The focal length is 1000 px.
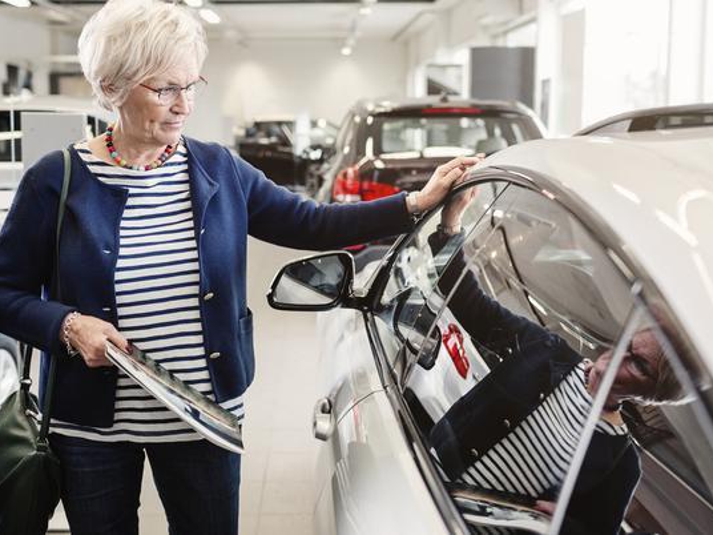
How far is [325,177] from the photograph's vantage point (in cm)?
764

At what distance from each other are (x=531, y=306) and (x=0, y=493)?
3.31ft

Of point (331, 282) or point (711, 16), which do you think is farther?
point (711, 16)

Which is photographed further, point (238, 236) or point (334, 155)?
point (334, 155)

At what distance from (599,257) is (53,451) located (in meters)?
1.14

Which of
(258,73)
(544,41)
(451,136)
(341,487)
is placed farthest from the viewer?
(258,73)

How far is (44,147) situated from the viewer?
3.72 m

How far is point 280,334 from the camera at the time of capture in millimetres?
6170

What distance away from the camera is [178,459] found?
178cm

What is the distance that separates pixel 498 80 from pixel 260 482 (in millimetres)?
9091

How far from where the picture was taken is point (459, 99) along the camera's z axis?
6644mm

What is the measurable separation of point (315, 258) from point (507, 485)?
1.09 meters

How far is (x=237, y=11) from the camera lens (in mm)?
20154

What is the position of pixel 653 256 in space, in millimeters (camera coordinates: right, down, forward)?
(259, -10, 874)

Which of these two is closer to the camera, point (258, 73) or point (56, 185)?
point (56, 185)

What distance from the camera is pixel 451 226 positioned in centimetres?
183

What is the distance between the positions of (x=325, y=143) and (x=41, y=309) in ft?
56.8

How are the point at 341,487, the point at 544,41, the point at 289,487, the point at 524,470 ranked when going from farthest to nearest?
the point at 544,41 → the point at 289,487 → the point at 341,487 → the point at 524,470

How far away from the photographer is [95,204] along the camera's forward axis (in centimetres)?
168

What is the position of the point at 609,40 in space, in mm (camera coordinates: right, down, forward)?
(2596, -2324, 10281)

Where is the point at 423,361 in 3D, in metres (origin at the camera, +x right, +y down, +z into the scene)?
(0.11, 0.15, 1.57)

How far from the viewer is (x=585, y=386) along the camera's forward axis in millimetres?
1008

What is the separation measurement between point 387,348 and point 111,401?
51cm
